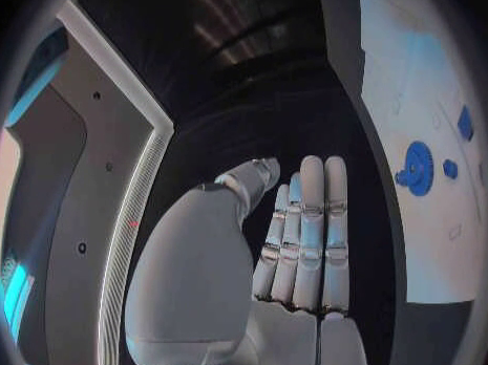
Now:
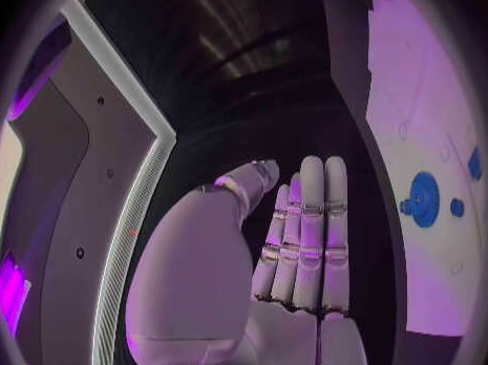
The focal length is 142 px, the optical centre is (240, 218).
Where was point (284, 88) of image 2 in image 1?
[282, 73]
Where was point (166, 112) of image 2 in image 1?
[163, 103]
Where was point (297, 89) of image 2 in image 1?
[294, 74]
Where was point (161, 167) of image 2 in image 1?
[159, 157]
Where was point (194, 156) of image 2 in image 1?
[193, 144]
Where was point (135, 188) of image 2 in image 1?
[135, 180]
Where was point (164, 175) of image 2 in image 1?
[163, 165]
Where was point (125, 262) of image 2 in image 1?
[127, 254]
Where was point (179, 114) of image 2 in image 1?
[177, 104]
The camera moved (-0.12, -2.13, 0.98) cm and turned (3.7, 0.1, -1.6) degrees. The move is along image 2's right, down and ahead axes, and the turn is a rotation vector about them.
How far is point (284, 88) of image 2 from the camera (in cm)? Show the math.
In image 1: (282, 73)
Lens distortion: too large to triangulate
Estimated depth ~ 92.6 cm
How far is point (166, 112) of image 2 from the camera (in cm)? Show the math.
In image 1: (163, 103)
Lens distortion: too large to triangulate
Estimated depth ~ 146.1 cm
